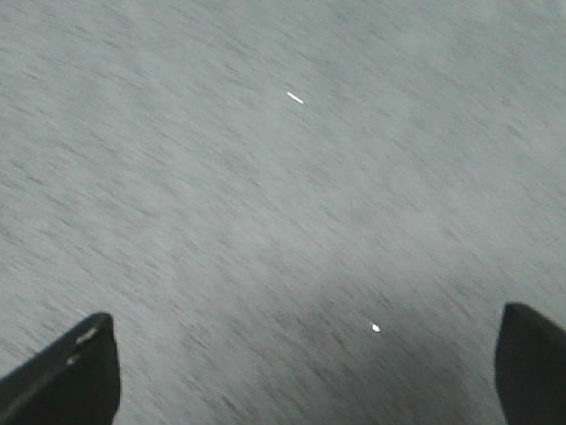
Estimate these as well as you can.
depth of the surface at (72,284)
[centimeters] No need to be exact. 29 cm.
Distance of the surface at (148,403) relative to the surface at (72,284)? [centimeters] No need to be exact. 7 cm.
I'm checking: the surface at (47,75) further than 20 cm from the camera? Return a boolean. True
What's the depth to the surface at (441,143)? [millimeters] 349 mm.
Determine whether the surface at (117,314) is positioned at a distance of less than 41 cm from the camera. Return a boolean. True
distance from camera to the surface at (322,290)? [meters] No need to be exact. 0.30 m.
